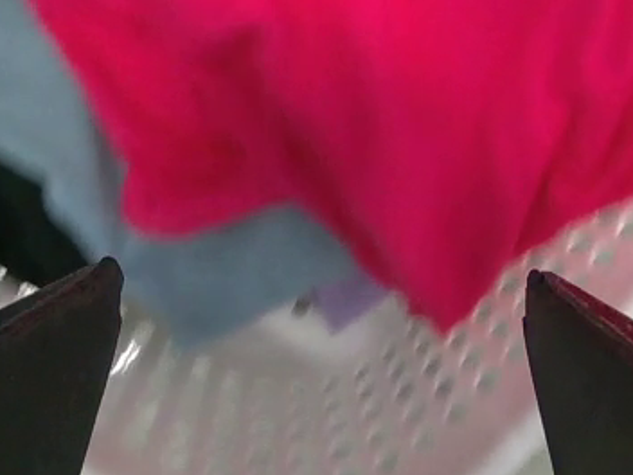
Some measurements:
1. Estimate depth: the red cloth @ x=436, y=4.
The red cloth @ x=436, y=4 sits 17.0 cm from the camera.
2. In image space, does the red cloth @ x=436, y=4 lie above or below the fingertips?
The red cloth @ x=436, y=4 appears above the fingertips in the frame.
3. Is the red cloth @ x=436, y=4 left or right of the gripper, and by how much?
Measured sideways from the fingers, the position of the red cloth @ x=436, y=4 is 2.6 cm right.
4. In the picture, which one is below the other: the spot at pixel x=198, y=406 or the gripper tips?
The spot at pixel x=198, y=406 appears below the gripper tips in the picture.
